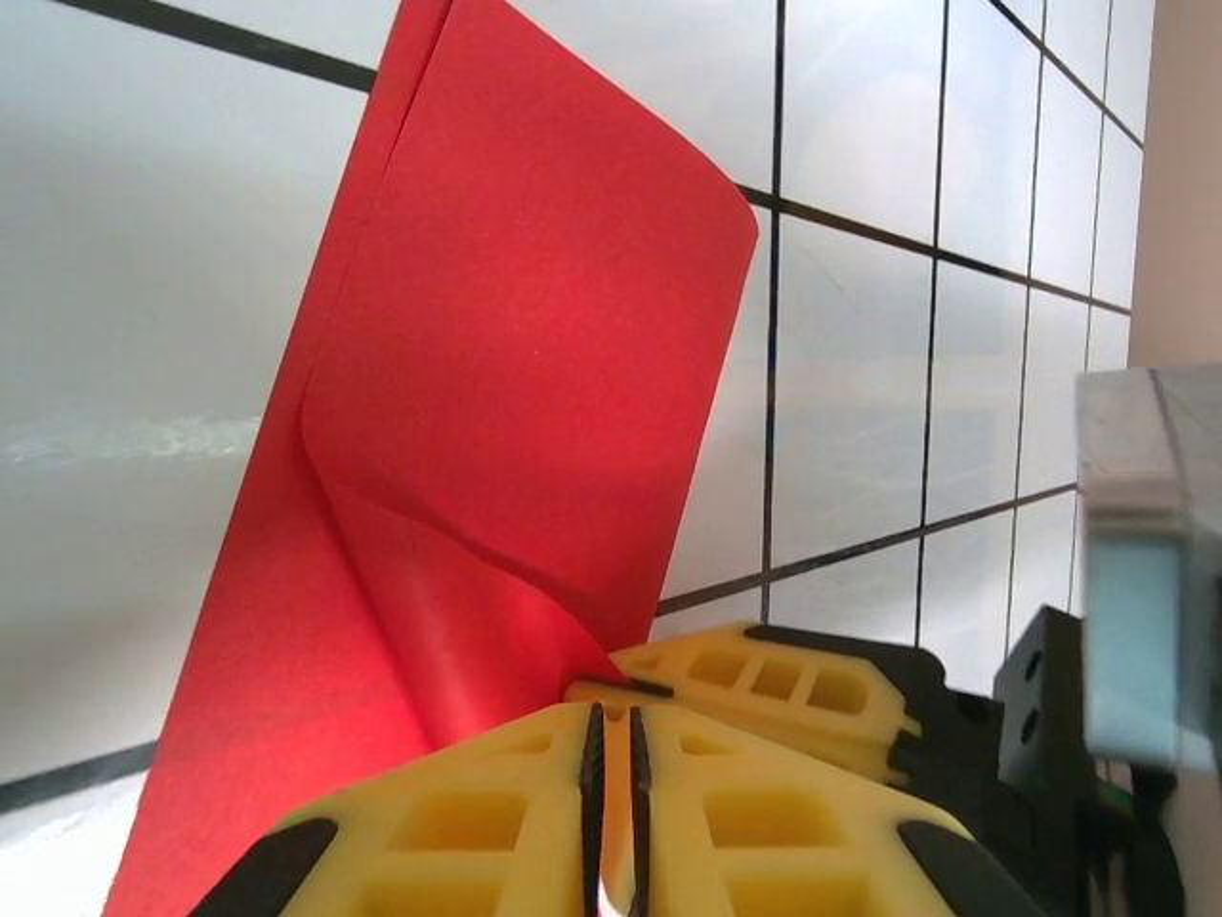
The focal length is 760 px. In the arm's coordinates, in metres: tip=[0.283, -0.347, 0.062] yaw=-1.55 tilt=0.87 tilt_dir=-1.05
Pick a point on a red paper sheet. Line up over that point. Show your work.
Red paper sheet: at (464, 488)
Going straight down, the gripper lands at: (406, 646)
Error right in the picture ≈ 0.014 m
Error up in the picture ≈ 0.026 m
Picture right, in the arm's axes = (cos(yaw), sin(yaw)) = (cos(-1.55), sin(-1.55)) = (0.021, -1.000)
Picture up, in the arm's axes = (-sin(yaw), cos(yaw)) = (1.000, 0.021)
Move = error right * picture right + error up * picture up = 0.014 * (0.021, -1.000) + 0.026 * (1.000, 0.021) = (0.026, -0.013) m
Goal = tip + move = (0.283, -0.347) + (0.026, -0.013) = (0.309, -0.360) m
Length of the move = sqrt(0.026^2 + (-0.013)^2) = 0.029 m
Lined up before moving (within 0.02 m)? 0.029 >= 0.02, so no
